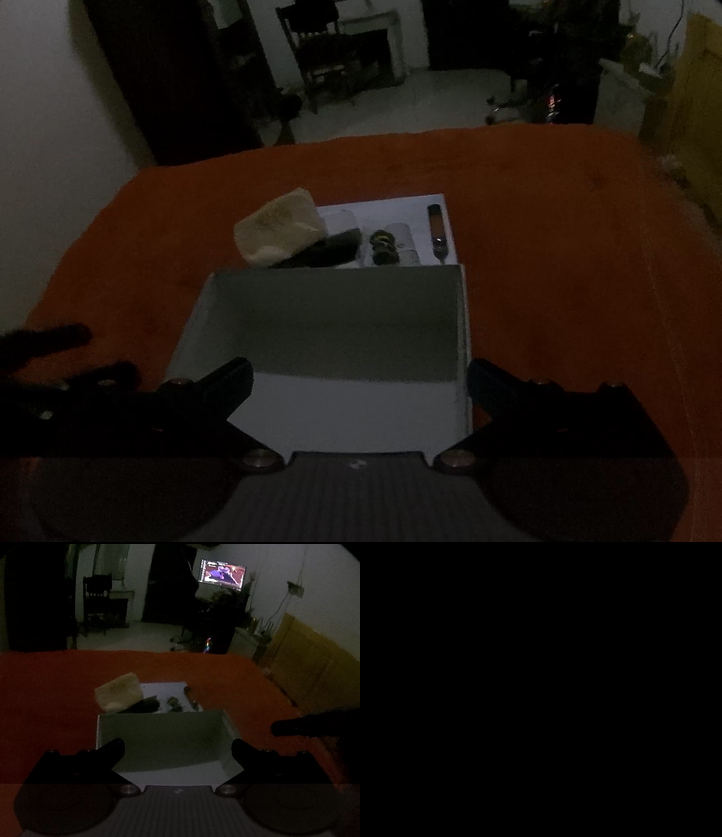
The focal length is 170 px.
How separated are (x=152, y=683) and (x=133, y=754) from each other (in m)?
0.321

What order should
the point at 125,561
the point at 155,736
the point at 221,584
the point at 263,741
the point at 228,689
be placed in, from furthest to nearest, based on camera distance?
the point at 125,561
the point at 221,584
the point at 228,689
the point at 263,741
the point at 155,736

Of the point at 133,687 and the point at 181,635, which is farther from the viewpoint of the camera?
the point at 181,635

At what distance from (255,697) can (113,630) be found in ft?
8.266

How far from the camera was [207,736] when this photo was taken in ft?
1.710

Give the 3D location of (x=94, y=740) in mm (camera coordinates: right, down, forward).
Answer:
(-258, 117, 463)

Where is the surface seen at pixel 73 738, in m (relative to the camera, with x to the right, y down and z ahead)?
(-0.325, 0.112, 0.446)

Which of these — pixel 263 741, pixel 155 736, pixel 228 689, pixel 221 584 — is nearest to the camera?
pixel 155 736

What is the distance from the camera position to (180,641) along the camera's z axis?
2349 millimetres

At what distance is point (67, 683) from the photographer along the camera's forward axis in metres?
0.625

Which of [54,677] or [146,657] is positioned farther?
[146,657]

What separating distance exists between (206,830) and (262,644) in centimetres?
143.3

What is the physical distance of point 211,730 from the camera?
20.05 inches

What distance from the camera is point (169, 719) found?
437 millimetres

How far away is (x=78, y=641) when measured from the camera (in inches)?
79.80

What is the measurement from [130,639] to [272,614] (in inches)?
74.54

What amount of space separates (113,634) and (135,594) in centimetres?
100.1

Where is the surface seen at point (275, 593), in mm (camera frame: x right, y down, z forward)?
(960, -1077, 1216)

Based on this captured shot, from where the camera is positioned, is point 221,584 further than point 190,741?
Yes

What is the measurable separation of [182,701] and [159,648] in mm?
1727

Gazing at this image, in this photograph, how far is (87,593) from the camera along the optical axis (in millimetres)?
1803

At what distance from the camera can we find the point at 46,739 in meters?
0.406

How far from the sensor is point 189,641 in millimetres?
2361
